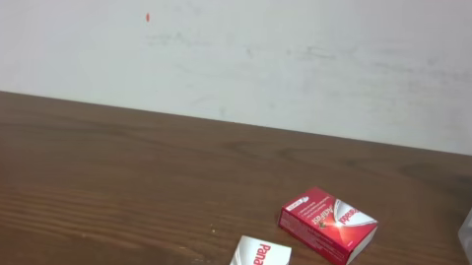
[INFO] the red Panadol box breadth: 88mm.
